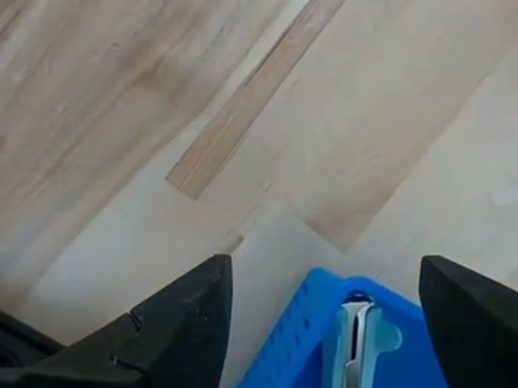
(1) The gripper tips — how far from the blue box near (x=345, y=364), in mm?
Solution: ~106mm.
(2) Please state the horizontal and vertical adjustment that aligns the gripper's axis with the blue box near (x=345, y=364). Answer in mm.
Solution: Right: 16mm, down: 81mm.
